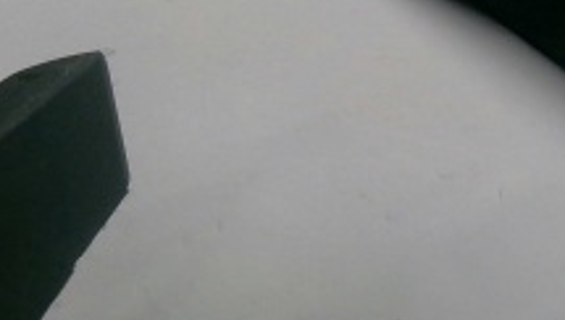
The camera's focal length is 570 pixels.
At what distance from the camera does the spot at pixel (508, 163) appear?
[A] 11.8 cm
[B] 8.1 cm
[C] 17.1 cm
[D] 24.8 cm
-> C
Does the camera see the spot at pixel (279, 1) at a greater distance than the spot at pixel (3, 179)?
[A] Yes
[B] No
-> A
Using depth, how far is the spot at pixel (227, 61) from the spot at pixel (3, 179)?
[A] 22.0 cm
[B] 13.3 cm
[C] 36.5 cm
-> B
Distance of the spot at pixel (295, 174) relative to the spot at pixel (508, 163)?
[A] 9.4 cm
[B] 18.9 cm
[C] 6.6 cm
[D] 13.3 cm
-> C
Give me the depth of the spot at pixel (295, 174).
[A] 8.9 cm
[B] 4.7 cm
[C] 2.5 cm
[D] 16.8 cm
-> D
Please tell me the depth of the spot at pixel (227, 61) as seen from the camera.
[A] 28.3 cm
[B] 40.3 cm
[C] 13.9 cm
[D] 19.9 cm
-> D
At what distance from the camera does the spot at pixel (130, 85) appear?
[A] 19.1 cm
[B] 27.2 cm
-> A
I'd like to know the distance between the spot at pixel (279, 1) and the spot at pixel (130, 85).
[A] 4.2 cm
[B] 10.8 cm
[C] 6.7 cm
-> C
